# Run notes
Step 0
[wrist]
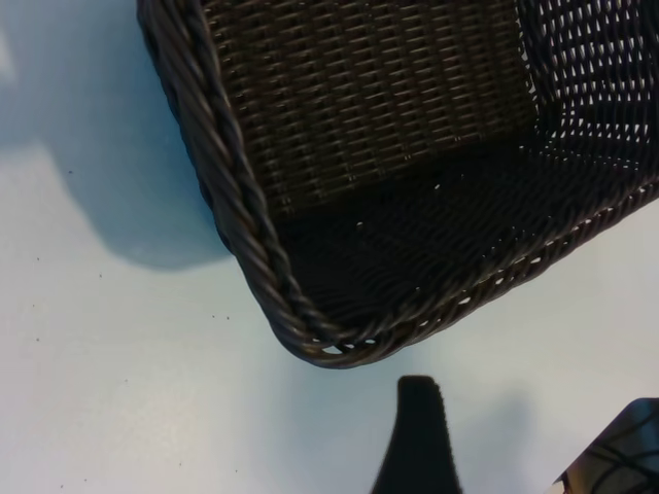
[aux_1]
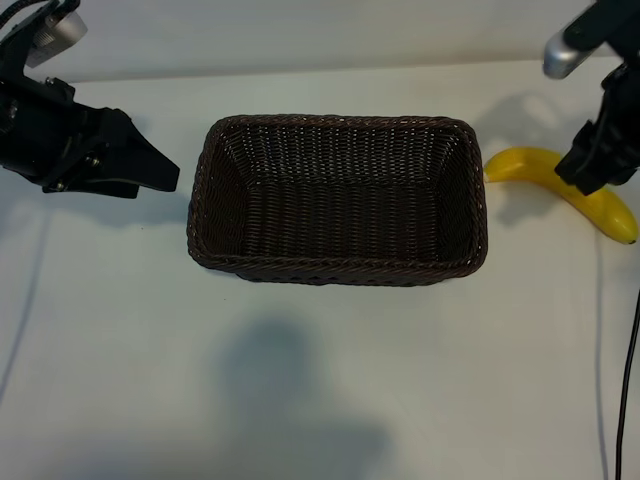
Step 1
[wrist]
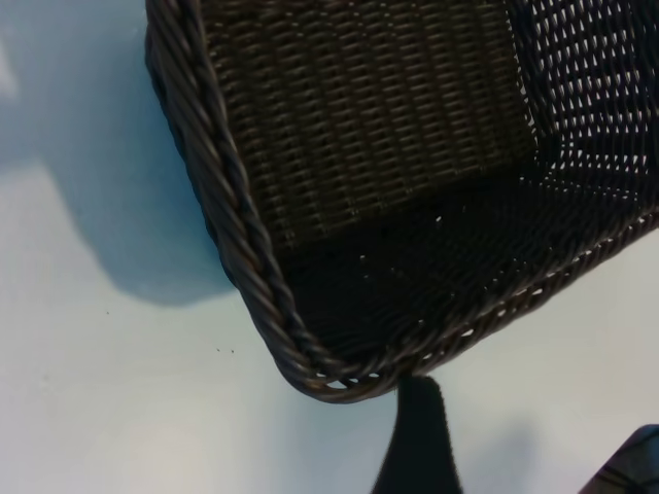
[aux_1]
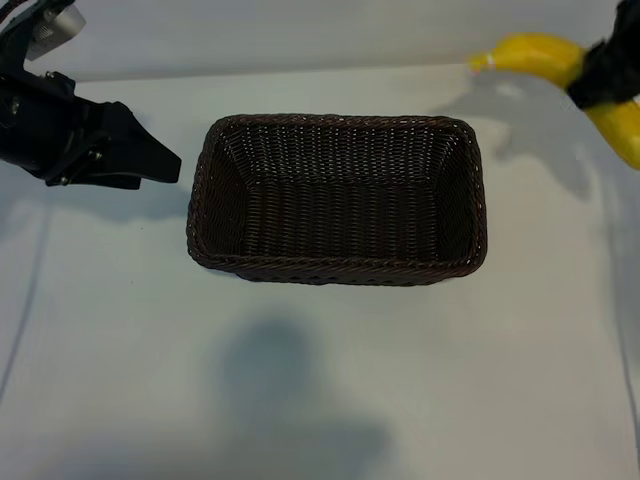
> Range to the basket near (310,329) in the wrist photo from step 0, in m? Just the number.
0.149
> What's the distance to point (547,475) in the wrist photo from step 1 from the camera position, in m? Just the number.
0.313
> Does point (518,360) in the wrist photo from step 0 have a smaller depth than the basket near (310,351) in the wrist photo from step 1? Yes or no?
no
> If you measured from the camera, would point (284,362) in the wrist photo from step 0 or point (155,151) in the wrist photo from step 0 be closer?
point (155,151) in the wrist photo from step 0
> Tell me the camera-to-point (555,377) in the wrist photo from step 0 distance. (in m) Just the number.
0.323
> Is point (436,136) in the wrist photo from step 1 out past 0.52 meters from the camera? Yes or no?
no
